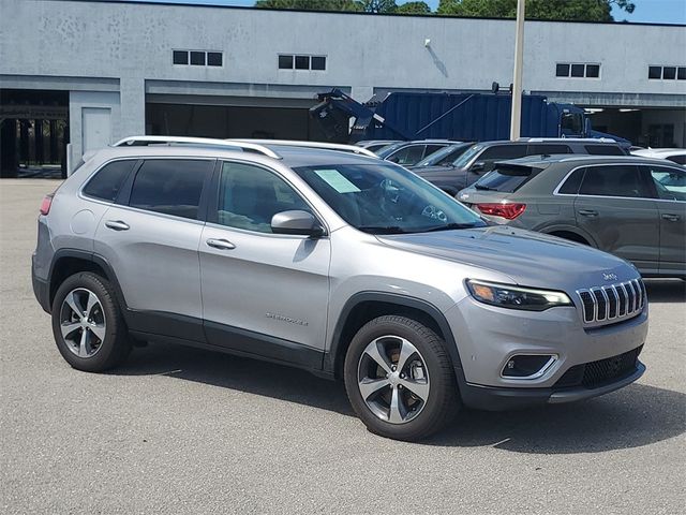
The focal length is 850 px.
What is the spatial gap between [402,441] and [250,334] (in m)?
1.28

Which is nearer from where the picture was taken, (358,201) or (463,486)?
(463,486)

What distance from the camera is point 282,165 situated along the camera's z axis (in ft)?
19.0

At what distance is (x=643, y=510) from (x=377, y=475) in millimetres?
1351

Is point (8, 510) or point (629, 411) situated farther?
point (629, 411)

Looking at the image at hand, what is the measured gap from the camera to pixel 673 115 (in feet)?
147

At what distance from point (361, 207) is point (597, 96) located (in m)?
37.1

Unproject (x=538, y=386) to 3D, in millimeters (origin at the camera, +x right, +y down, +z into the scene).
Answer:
(1109, 732, 4805)

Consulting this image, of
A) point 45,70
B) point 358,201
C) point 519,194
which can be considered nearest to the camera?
point 358,201

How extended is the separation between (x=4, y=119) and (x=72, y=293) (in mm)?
41416

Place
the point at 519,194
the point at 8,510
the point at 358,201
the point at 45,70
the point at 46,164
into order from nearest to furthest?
1. the point at 8,510
2. the point at 358,201
3. the point at 519,194
4. the point at 45,70
5. the point at 46,164

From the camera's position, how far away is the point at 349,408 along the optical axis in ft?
19.0

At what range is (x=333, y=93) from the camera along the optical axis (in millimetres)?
27562

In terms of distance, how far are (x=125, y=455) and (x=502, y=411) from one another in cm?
230

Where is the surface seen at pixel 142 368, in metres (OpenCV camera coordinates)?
(-1.61, 0.89, 6.77)

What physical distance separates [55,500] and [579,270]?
125 inches

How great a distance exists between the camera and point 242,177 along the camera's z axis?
5.95 metres

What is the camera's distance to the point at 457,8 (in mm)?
76375

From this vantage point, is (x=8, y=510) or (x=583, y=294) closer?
(x=8, y=510)

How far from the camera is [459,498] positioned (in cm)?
428

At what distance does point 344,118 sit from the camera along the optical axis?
91.1 feet

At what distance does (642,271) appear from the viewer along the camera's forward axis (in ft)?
32.7

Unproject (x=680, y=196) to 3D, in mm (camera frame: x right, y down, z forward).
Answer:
(4078, -733, 10250)
